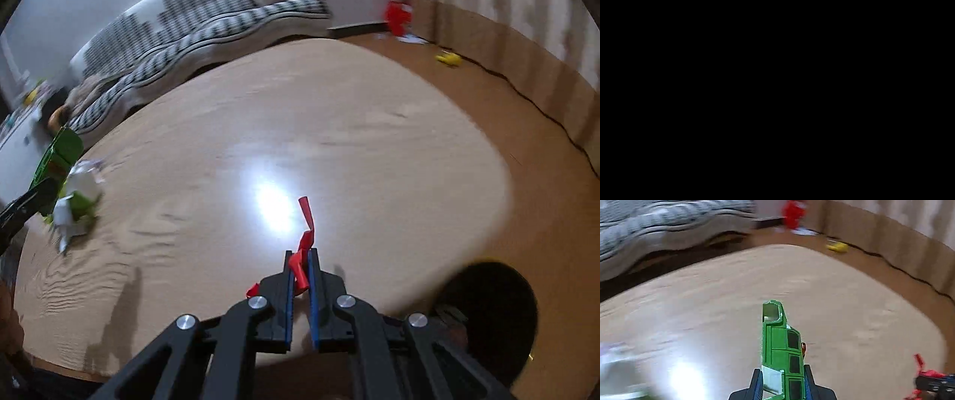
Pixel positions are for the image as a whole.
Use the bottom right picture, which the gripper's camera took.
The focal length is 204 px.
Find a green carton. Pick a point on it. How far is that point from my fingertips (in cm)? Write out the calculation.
Where the fingertips would meet: at (778, 376), depth ≈ 13.1 cm
Green carton: at (782, 360), depth ≈ 10.7 cm
Forward = object depth − fingertip depth = 10.7 − 13.1 = -2.4 cm
Right of the fingertips ≈ 0.2 cm
Down from the fingertips ≈ -1.5 cm
Distance = √(forward² + right² + down²) = √((-2.4)² + 0.2² + (-1.5)²) = 2.8 cm
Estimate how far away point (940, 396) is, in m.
0.14
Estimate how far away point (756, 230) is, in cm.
204.3
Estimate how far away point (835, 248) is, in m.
1.70
